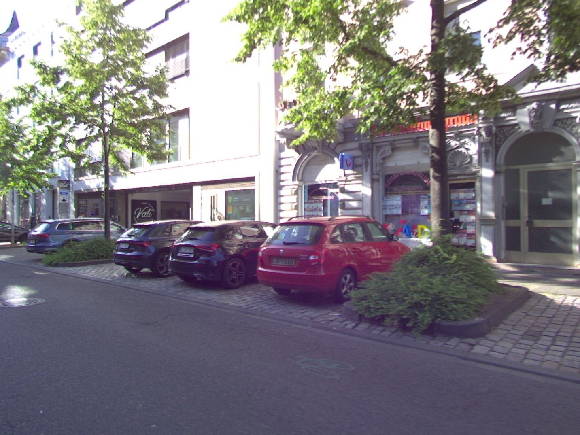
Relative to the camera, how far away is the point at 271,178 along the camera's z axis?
15727 millimetres

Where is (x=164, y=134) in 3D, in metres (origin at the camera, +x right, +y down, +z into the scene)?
(-4.68, -3.01, 14.82)

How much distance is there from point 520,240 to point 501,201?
108cm

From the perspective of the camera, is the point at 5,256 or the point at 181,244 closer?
the point at 181,244

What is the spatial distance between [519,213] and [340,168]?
5.50 metres

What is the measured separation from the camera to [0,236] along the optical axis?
21.7 m

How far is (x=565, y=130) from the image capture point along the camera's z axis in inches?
398

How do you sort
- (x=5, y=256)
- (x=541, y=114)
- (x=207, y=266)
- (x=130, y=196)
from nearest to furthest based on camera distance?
(x=207, y=266) → (x=541, y=114) → (x=5, y=256) → (x=130, y=196)

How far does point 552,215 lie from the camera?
10.6m

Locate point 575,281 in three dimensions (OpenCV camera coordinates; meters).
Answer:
(6.18, 1.35, 9.16)

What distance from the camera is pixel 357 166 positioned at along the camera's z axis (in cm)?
1355

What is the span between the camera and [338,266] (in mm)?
6865

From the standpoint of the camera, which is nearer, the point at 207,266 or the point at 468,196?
the point at 207,266

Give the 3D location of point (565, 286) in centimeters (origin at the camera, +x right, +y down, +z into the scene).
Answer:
(563, 136, 863)

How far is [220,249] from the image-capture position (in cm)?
843

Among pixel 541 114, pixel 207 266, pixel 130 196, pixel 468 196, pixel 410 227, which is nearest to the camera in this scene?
pixel 207 266

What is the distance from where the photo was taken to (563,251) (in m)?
10.4

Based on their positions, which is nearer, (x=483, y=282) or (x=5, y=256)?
(x=483, y=282)

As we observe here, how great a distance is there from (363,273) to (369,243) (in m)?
0.66

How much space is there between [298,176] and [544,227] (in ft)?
25.7

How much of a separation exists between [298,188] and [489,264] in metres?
9.62

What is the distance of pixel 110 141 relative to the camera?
14.0m

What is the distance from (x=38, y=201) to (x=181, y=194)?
1369 centimetres
